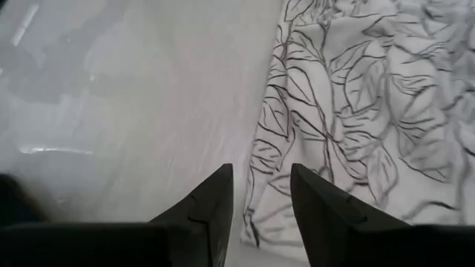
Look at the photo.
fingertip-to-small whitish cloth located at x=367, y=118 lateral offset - 9.7 cm right.
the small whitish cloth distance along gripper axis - 9.7 cm.
